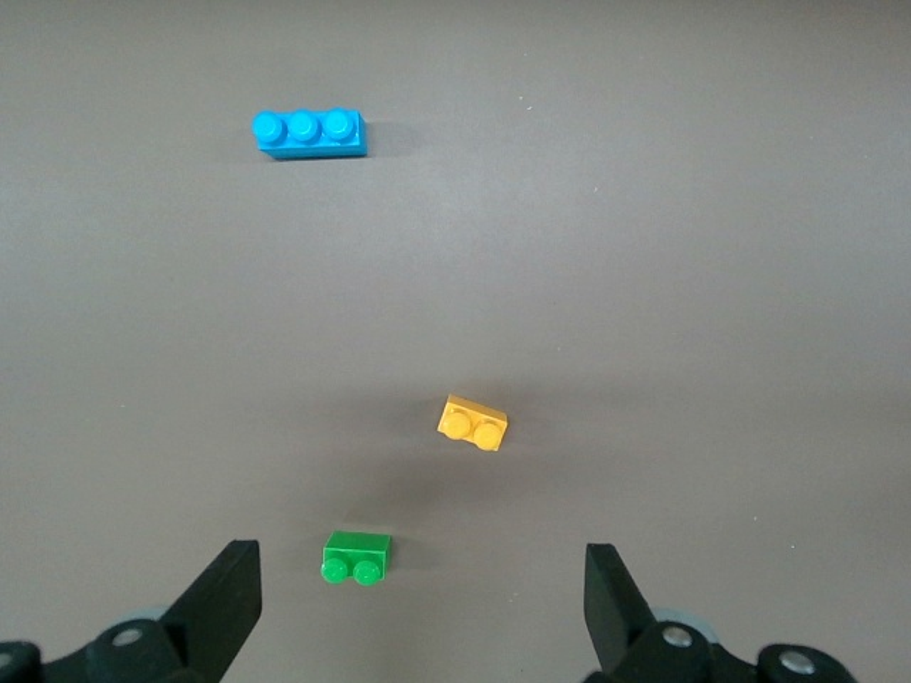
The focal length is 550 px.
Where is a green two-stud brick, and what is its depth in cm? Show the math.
Position in the image: (352, 554)
Opposite edges: (324, 555), (388, 561)
Size in pixels = √((388 − 324)² + (561 − 555)²) = 64 px
Physical size ≈ 6.4 cm
Depth = focal length × physical size ÷ size in pixels = 550 × 6.4 ÷ 64 = 55.0 cm
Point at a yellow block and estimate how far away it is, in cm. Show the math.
Position in the image: (466, 420)
Opposite edges: (442, 413), (503, 434)
Size in pixels = √((503 − 442)² + (434 − 413)²) = 65 px
Physical size ≈ 6.1 cm
Depth = focal length × physical size ÷ size in pixels = 550 × 6.1 ÷ 65 = 51.6 cm
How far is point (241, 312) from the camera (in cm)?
55.5
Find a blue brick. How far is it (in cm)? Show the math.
Position in the image: (302, 134)
Opposite edges: (255, 136), (366, 131)
Size in pixels = √((366 − 255)² + (136 − 131)²) = 111 px
Physical size ≈ 9.7 cm
Depth = focal length × physical size ÷ size in pixels = 550 × 9.7 ÷ 111 = 48.1 cm
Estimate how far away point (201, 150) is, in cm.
53.5
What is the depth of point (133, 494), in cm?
58.0
